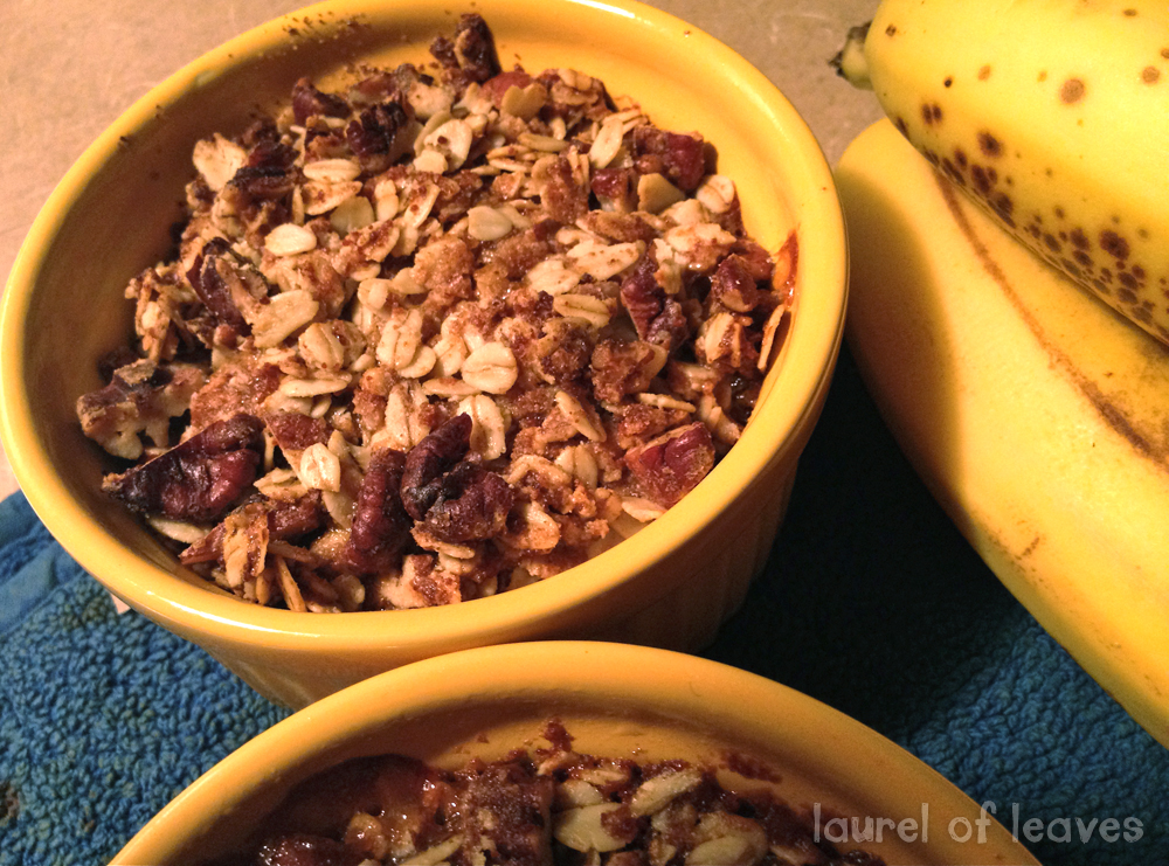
Operator: How far away from the viewer does the pecan piece at (194, 473) sit in m? A rough figure will do. Digits only.
Robot: 0.15
